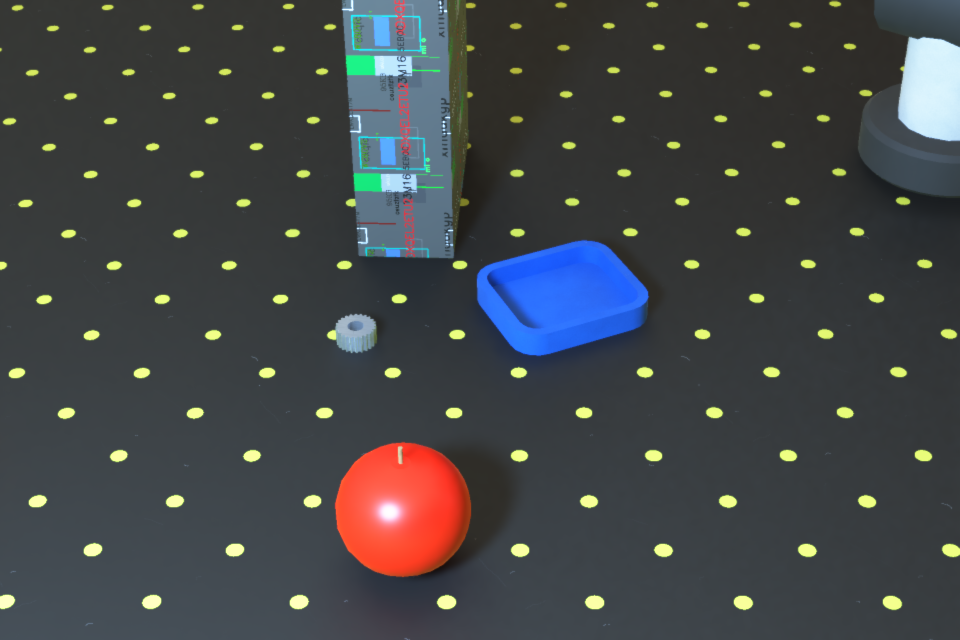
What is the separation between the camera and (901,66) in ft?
4.534

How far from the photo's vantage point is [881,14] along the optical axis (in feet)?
3.903

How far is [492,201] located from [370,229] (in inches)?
4.35

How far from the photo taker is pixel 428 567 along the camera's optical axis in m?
0.902

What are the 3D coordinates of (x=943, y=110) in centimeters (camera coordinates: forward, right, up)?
(120.7, 32.8, 14.8)

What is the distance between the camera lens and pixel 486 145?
50.77 inches

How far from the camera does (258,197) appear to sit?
1234 mm

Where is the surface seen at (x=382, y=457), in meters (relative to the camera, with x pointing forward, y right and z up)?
(0.904, -0.052, -0.073)

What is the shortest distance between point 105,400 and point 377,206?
0.743ft

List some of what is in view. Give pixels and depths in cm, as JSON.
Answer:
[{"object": "gear", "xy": [356, 333], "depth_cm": 108.2}]

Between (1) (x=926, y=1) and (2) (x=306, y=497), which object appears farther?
(1) (x=926, y=1)

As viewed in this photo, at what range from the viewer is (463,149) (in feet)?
4.079

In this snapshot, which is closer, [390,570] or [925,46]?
[390,570]

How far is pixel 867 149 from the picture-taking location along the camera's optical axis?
1246mm

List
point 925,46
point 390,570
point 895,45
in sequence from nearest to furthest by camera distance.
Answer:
point 390,570 < point 925,46 < point 895,45

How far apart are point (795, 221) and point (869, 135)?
0.097 metres

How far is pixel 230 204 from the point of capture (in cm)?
122.7

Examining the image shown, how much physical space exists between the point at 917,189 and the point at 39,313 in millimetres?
618
